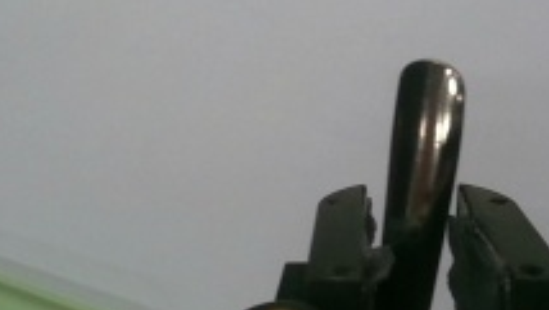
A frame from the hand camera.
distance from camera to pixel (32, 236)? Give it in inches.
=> 12.0 inches
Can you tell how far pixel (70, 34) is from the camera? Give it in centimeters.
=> 41.6 centimeters
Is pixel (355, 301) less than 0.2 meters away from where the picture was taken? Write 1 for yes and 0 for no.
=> 1
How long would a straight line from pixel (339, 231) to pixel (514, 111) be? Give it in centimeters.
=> 15.5 centimeters
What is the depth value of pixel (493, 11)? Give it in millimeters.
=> 252 millimeters
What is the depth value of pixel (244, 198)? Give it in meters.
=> 0.255 meters
